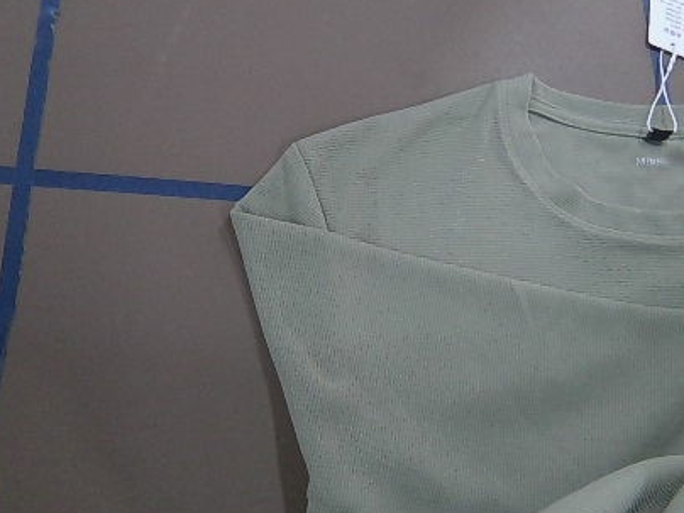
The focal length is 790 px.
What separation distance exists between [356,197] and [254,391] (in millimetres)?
126

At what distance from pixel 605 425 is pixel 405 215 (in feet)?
0.553

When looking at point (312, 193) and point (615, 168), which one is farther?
point (615, 168)

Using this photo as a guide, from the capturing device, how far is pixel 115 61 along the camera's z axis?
464mm

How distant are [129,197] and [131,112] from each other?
0.052 meters

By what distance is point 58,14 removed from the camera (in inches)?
18.37

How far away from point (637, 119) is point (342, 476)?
0.307 m

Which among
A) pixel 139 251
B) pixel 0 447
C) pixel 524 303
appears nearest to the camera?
pixel 0 447

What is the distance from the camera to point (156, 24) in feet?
1.561

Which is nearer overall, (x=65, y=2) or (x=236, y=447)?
(x=236, y=447)

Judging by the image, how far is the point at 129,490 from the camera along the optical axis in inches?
15.52

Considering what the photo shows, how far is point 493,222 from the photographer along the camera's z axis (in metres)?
0.474

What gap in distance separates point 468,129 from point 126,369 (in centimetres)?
24.8

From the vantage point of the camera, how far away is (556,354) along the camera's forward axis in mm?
457

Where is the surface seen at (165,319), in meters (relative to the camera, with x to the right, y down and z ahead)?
(-0.093, 0.033, 0.423)

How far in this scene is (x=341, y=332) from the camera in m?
0.435

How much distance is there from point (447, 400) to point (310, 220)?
0.417 feet

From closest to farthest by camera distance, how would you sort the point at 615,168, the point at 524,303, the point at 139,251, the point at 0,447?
the point at 0,447
the point at 139,251
the point at 524,303
the point at 615,168

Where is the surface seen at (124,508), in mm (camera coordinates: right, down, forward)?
(-106, 123, 391)

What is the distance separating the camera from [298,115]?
47.5 cm

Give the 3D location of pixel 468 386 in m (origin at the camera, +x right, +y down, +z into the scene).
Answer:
(0.071, 0.074, 0.441)

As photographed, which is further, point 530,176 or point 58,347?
point 530,176

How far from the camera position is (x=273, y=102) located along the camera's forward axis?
0.475 metres
